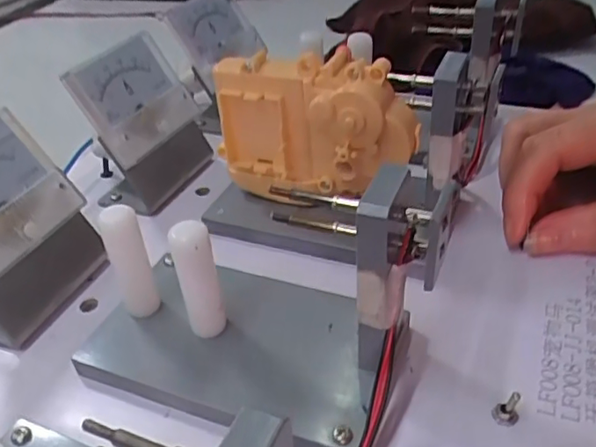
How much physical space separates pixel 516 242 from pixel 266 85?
13.8cm

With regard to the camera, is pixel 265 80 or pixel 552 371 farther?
pixel 265 80

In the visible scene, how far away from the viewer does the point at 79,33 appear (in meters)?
0.969

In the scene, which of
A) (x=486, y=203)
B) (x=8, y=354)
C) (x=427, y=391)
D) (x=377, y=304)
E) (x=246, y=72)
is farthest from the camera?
(x=486, y=203)

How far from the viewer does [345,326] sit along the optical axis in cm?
24.0

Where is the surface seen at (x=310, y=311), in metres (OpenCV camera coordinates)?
(0.005, 0.037, 0.247)

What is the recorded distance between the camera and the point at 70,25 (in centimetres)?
99.5

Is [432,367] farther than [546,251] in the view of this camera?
No

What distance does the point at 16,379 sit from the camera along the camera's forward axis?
0.798 feet

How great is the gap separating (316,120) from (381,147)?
3.2 centimetres

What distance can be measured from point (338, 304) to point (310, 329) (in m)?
0.019

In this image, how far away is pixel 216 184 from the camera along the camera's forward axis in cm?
35.6

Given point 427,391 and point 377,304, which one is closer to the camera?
point 377,304

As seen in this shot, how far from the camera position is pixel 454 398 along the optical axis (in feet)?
0.724

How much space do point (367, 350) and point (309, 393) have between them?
2.6 centimetres

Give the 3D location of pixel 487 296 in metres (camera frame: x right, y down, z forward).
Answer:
(0.084, 0.032, 0.262)

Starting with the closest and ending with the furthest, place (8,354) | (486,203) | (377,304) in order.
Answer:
(377,304) → (8,354) → (486,203)

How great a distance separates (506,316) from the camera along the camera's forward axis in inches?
9.89

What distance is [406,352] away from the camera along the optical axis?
0.783ft

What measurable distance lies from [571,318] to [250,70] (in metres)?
0.179

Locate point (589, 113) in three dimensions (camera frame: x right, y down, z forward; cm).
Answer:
(14.0, -5.3, 28.4)

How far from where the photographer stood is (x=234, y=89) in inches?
11.19

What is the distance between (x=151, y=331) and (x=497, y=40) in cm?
25.3
